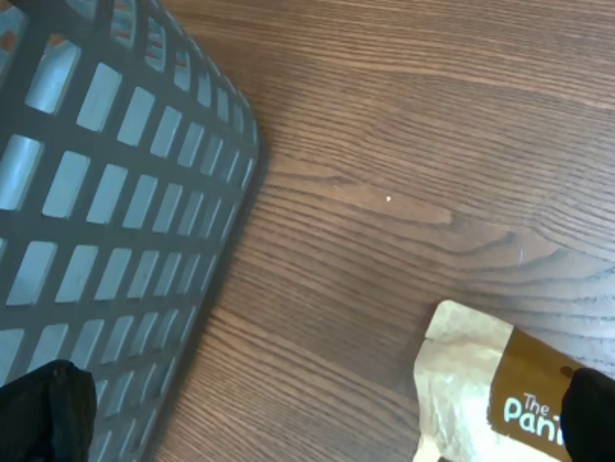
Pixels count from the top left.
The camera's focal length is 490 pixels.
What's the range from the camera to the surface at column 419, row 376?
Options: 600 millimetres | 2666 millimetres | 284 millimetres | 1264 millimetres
284 millimetres
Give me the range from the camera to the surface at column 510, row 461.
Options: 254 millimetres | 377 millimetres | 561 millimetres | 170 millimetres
254 millimetres
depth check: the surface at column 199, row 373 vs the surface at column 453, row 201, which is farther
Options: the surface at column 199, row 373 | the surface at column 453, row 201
the surface at column 199, row 373
